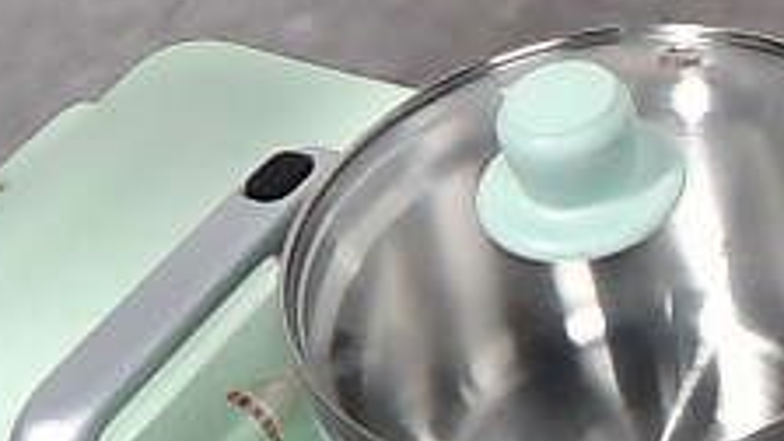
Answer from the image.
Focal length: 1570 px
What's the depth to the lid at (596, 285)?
356 millimeters.
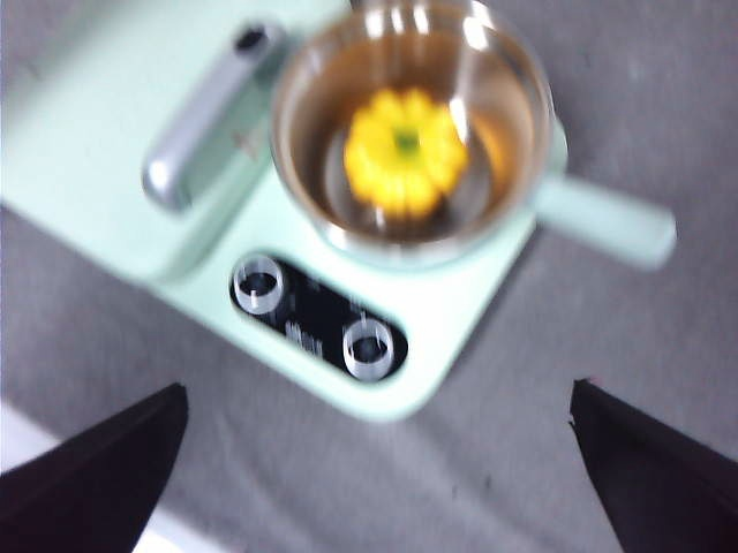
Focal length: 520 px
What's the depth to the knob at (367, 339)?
337 millimeters.
